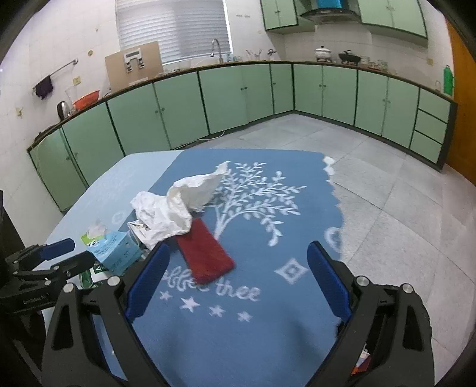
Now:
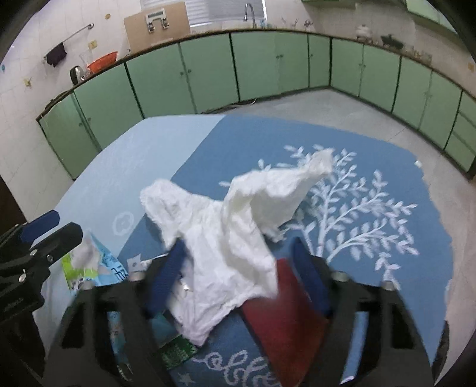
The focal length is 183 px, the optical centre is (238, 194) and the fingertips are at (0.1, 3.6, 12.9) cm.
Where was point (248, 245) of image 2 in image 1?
[177, 209]
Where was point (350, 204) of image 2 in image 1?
[250, 192]
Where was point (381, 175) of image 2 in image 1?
[281, 173]
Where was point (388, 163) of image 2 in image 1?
[295, 164]
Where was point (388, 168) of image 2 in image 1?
[292, 168]
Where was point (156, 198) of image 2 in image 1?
[137, 198]
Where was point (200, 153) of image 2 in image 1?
[165, 175]
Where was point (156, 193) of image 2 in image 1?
[138, 196]
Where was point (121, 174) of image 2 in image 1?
[115, 191]
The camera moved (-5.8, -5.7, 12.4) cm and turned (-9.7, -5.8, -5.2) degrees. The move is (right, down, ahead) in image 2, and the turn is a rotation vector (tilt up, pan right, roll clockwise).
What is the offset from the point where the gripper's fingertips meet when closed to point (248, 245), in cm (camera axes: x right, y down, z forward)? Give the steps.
In image 1: (177, 209)
Lens distortion: small
With the camera's turn undone = (177, 209) rotated by (9.7, 5.8, 5.2) degrees = (197, 173)
Parallax in y = 173 - 245 = -72 px
Pixels from centre = 173 - 194 = -21 px
Depth = (focal length * move down - pixels from centre * move ahead) / parallax = (183 * (-5.7) - (-21) * 12.4) / (-72) = (-1043.1 - (-260.4)) / (-72) = -782.7 / (-72) = 10.9 cm
Right of the camera = (x - centre x) * depth / focal length = (248 - 238) * 10.9 / 183 = 0.6 cm
Down from the camera = (y - centre y) * depth / focal length = (245 - 194) * 10.9 / 183 = 3.0 cm
Offset = (right, down, depth) - fingertips = (0.6, 3.0, 10.9) - (0.1, 3.6, 12.9) = (0.5, -0.6, -2.0) cm
Between the fingers? maybe
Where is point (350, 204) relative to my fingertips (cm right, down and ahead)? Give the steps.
In image 1: (250, 192)
Lens distortion: too large to triangulate
Estimated depth ≈ 15.0 cm
Right of the camera ≈ 10.6 cm
Down from the camera ≈ 0.9 cm
Offset = (right, down, depth) - fingertips = (10.6, 0.9, 15.0) - (0.1, 3.6, 12.9) = (10.5, -2.7, 2.1) cm
Between the fingers? no
